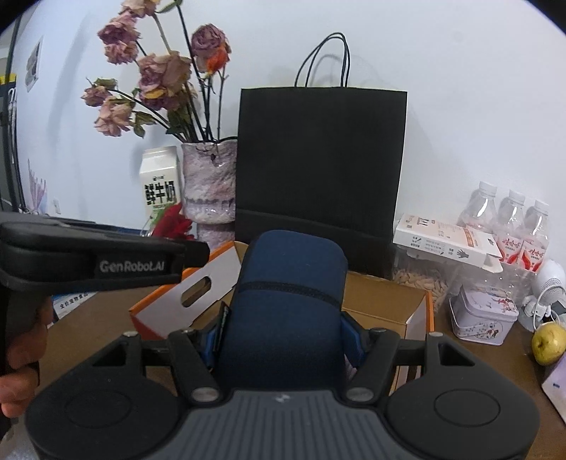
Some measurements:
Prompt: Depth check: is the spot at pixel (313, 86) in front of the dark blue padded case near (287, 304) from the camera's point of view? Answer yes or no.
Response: No

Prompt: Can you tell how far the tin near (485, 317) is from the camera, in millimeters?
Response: 297 mm

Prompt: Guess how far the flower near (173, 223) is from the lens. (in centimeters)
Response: 16 cm

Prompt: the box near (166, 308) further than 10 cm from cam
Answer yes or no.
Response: Yes

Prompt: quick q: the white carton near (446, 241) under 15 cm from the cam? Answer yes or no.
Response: No

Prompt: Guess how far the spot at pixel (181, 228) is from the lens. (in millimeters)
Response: 167 mm

